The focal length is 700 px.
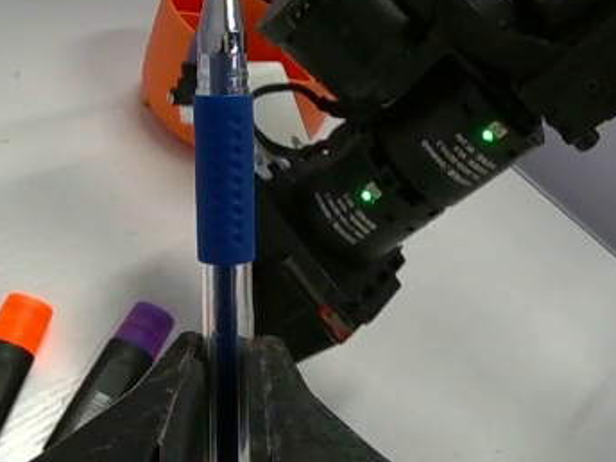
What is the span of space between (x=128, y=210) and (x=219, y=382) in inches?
13.71

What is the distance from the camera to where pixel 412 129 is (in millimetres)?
292

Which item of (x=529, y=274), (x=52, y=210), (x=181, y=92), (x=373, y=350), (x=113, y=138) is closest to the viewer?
(x=181, y=92)

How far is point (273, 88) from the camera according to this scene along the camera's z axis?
1.157 feet

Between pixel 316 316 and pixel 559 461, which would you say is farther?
pixel 559 461

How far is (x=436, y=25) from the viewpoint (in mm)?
268

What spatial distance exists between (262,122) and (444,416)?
0.225 metres

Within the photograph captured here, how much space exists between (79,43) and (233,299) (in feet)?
1.641

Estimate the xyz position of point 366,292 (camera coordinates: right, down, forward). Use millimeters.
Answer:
(27, 30, 340)

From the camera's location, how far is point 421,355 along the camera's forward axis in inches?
18.98

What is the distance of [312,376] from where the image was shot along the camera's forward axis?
16.82 inches

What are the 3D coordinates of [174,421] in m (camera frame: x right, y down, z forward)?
(-0.018, 0.026, 0.094)

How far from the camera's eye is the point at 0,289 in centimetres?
37.3

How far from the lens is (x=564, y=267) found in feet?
2.118

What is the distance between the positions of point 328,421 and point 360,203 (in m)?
0.224

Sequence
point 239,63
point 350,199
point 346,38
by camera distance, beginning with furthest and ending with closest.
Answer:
point 350,199 → point 346,38 → point 239,63

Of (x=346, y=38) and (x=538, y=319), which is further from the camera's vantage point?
(x=538, y=319)

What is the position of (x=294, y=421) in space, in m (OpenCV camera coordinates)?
(-0.002, 0.026, 0.094)

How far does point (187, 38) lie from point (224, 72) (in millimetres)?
368

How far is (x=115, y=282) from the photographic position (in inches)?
16.19

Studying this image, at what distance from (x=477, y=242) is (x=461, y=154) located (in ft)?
1.103

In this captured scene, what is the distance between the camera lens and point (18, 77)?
1.659 ft

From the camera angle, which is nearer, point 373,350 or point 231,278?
point 231,278
